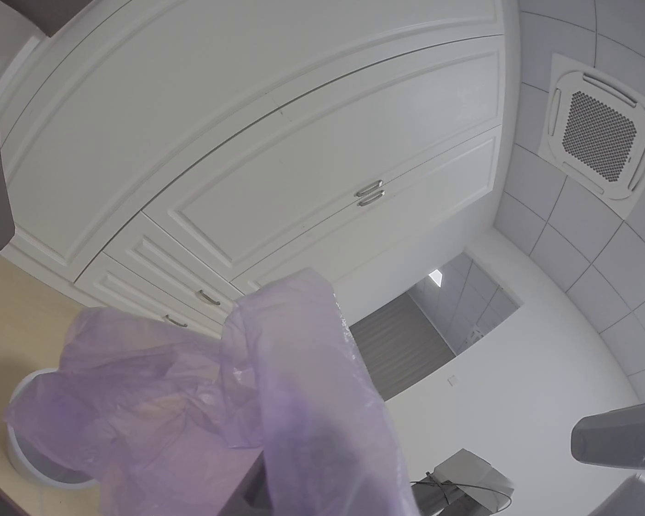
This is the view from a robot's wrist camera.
Looking through the camera, the spot at pixel x=243, y=151 is about 58 cm away.
In this photo, of the spot at pixel x=475, y=337 and the spot at pixel x=221, y=195, the one closer to the camera is the spot at pixel x=221, y=195.
Relative to the camera, the spot at pixel x=377, y=326 sits at a depth of 705 cm.
In camera coordinates, the spot at pixel x=151, y=216 has a depth of 56 cm.
When the spot at pixel x=255, y=259 and the spot at pixel x=506, y=358 are compared by distance to the camera, the closer is the spot at pixel x=255, y=259.
